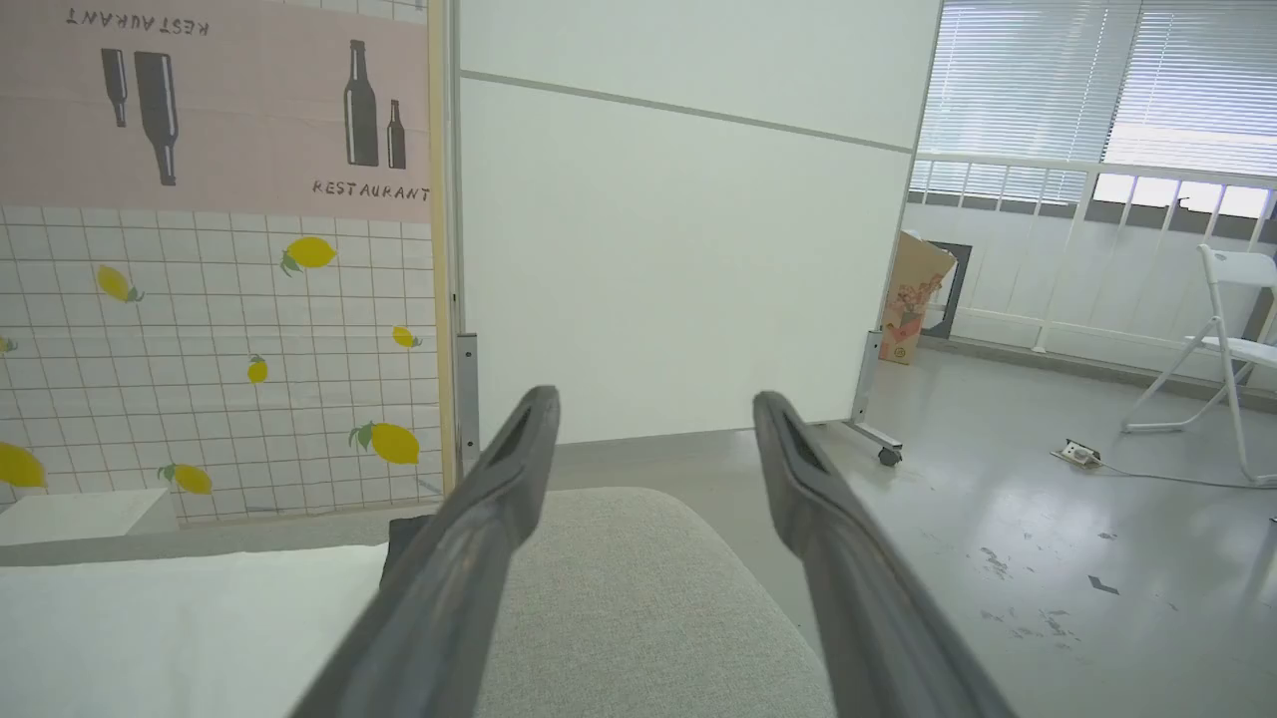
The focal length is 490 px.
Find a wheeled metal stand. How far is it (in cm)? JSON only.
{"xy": [889, 455], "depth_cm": 138.9}
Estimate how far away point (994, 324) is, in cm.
279.3
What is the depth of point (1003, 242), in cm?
274.2
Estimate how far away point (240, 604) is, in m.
0.347
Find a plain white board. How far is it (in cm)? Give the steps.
Position in the image: (680, 235)
Endpoints: (637, 434), (687, 114)
Apparent size = √((687 − 637)² + (434 − 114)²) = 324 px
Real size ≈ 78.0 cm
Depth = focal length × real size ÷ apparent size = 490 × 78.0 ÷ 324 = 118.0 cm
